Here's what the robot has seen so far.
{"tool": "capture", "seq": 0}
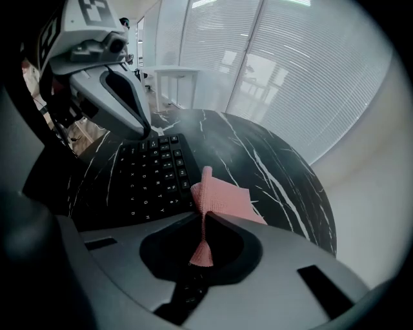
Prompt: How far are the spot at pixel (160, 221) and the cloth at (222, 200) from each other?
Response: 7.9 cm

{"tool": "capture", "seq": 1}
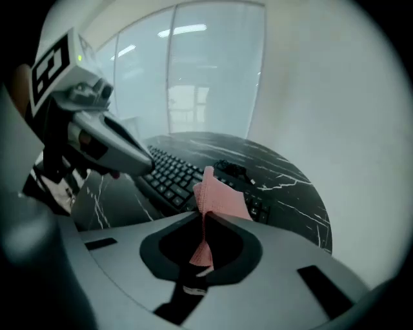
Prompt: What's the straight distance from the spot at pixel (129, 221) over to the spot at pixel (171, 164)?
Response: 16.5 cm

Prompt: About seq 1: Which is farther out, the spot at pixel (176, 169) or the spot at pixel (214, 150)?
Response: the spot at pixel (214, 150)

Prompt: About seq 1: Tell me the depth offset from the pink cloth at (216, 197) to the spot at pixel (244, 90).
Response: 76.6 cm

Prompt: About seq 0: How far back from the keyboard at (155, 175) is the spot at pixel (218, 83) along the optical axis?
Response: 80.2 cm

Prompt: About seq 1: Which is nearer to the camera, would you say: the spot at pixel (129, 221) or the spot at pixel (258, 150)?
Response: the spot at pixel (129, 221)

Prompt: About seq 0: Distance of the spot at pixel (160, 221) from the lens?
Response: 7.5 cm

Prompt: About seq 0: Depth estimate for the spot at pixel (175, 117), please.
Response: 26.2 cm

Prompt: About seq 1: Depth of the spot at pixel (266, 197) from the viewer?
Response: 19.3 cm

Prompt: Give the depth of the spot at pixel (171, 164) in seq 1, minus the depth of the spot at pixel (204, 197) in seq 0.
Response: 14.3 cm

